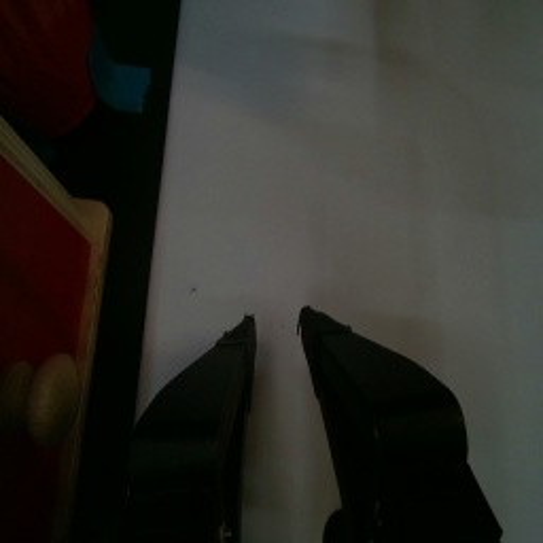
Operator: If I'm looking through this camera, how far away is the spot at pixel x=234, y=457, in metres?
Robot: Approx. 0.107 m.
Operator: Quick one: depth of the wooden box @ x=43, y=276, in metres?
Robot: Approx. 0.124 m.
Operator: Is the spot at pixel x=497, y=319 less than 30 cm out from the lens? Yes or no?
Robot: Yes.
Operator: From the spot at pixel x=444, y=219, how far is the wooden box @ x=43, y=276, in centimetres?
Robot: Approx. 20.2 cm.
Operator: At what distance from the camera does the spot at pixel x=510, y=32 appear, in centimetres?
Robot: Approx. 22.2 cm.
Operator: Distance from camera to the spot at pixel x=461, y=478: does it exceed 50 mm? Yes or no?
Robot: Yes.
